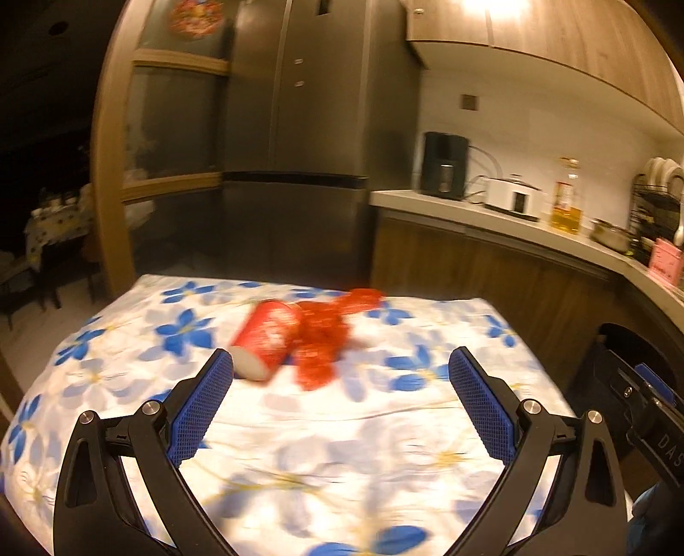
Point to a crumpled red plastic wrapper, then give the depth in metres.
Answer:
[325,338], 0.286 metres

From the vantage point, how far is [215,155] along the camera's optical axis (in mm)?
1104

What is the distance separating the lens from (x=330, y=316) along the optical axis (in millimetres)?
295

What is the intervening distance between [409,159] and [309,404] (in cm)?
124.4

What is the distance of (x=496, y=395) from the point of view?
72 millimetres

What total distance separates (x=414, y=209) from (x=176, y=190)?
0.974 meters

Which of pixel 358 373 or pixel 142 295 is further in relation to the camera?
pixel 142 295

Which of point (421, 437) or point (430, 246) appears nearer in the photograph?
point (421, 437)

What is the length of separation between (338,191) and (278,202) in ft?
0.854

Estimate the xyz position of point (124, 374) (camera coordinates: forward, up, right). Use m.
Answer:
(0.215, -0.110, -0.250)

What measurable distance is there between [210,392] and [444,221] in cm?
85.6

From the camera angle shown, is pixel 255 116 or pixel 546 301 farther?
pixel 255 116

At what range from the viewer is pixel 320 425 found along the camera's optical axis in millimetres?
218

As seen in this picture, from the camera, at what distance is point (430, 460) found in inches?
7.23

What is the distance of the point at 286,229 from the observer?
969 millimetres

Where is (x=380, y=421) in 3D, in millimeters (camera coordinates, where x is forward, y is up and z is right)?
(227, -136, 38)

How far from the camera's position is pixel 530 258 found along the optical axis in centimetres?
69.3

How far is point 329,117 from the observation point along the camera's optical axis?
0.737 meters
